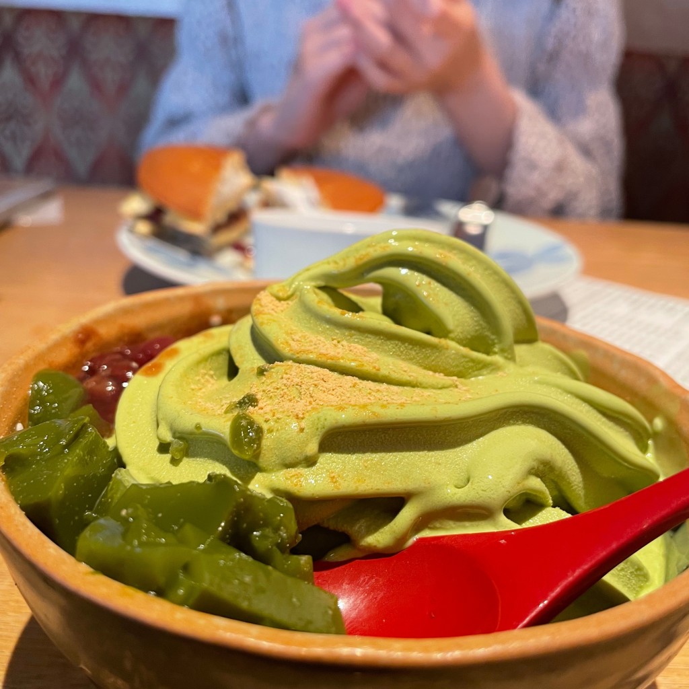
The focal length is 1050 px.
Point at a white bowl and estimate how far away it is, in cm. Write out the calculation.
Pixel: (316, 235)
Opposite edges: (254, 247), (447, 223)
Apparent span = √((447 - 254)² + (247 - 223)²) = 194 px
True span ≈ 9.5 cm
Depth = focal length · true span / apparent span = 1050 · 9.5 / 194 = 51.4 cm
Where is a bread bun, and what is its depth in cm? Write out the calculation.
Pixel: (196, 180)
Opposite edges: (136, 172), (249, 189)
Apparent span = √((249 - 136)² + (189 - 172)²) = 114 px
True span ≈ 6.8 cm
Depth = focal length · true span / apparent span = 1050 · 6.8 / 114 = 62.6 cm
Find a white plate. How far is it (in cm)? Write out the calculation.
Pixel: (505, 246)
Opposite edges: (130, 256), (577, 253)
Apparent span = √((577 - 130)² + (256 - 253)²) = 447 px
True span ≈ 23.5 cm
Depth = focal length · true span / apparent span = 1050 · 23.5 / 447 = 55.2 cm
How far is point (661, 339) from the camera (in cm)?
49.3
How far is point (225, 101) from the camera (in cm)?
80.1
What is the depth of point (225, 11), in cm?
78.2
